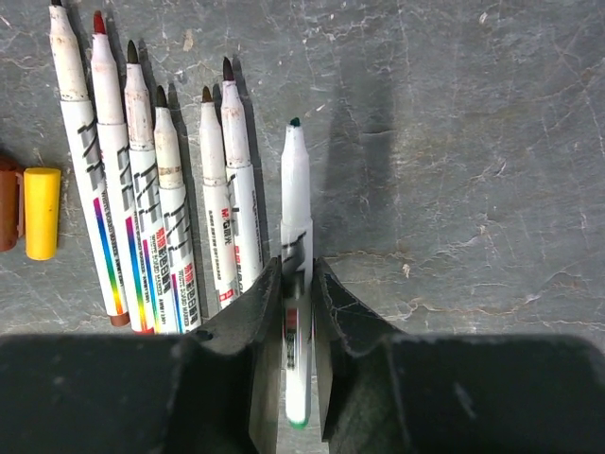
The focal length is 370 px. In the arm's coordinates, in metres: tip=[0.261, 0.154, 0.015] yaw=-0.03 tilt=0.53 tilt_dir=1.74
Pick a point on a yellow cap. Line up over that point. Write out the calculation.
Yellow cap: pixel (42, 213)
Spot straight below the gripper: (297, 269)
Offset right in the image ≈ -0.104 m
Offset up in the image ≈ 0.021 m
Image right, in the arm's axes = (cos(yaw), sin(yaw)) = (cos(-0.03), sin(-0.03)) = (1.000, -0.030)
Image up, in the arm's axes = (-sin(yaw), cos(yaw)) = (0.030, 1.000)
Move = offset right * image right + offset up * image up = -0.104 * (1.000, -0.030) + 0.021 * (0.030, 1.000) = (-0.103, 0.024) m
Goal = tip + move = (0.261, 0.154) + (-0.103, 0.024) = (0.158, 0.178) m
Length of the move = sqrt((-0.103)^2 + 0.024^2) = 0.106 m
Lined up before the move (within 0.02 m)? 0.106 >= 0.02, so no
